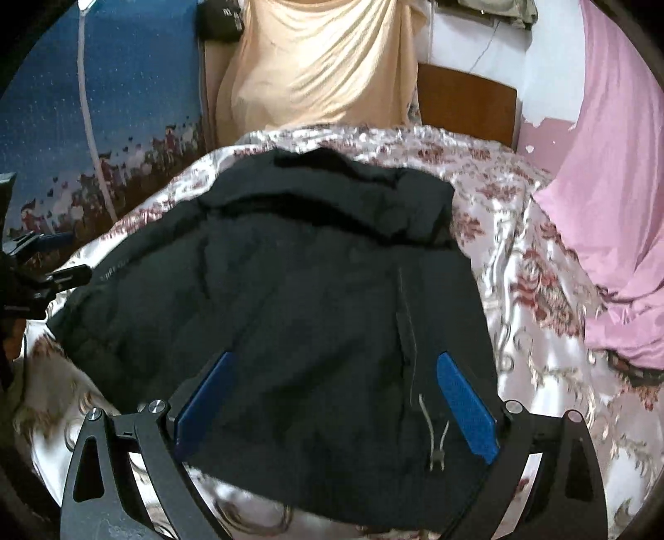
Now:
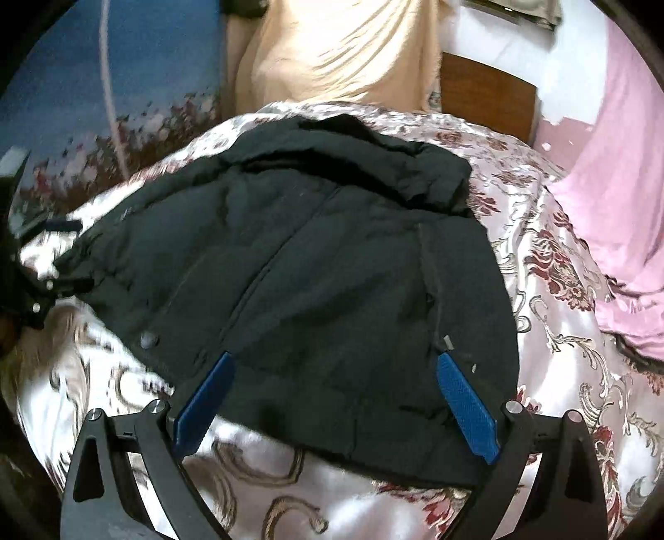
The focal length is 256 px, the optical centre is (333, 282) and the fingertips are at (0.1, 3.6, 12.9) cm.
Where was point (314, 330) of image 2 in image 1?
[296, 400]
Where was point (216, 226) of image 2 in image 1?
[196, 289]
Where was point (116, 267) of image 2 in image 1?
[108, 336]
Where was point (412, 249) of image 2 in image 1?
[393, 295]
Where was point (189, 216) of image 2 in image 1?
[170, 280]
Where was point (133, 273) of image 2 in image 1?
[123, 342]
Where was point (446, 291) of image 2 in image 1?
[426, 339]
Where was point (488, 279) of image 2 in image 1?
[471, 316]
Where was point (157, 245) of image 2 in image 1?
[144, 311]
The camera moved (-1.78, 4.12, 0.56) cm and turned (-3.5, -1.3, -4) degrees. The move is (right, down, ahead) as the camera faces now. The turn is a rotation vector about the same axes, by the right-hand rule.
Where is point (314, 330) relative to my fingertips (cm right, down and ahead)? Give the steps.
Match in image 1: (296, 400)
Lens distortion: too large to triangulate
Estimated depth ≈ 17.7 cm
Right of the camera = (x − centre x) × depth ÷ focal length = (314 − 333) × 17.7 ÷ 256 = -1.3 cm
Down from the camera = (y − centre y) × depth ÷ focal length = (330 − 282) × 17.7 ÷ 256 = 3.3 cm
Offset = (right, down, depth) − fingertips = (-1.3, 3.3, 17.7) − (0.1, 3.6, 12.9) = (-1.4, -0.3, 4.8) cm
Between the fingers? no
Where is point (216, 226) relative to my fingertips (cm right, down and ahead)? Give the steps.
Match in image 1: (196, 289)
Lens distortion: too large to triangulate
Estimated depth ≈ 24.1 cm
Right of the camera ≈ -12.1 cm
Down from the camera ≈ -5.8 cm
Offset = (right, down, depth) − fingertips = (-12.1, -5.8, 24.1) − (0.1, 3.6, 12.9) = (-12.2, -9.4, 11.2) cm
Between the fingers? no
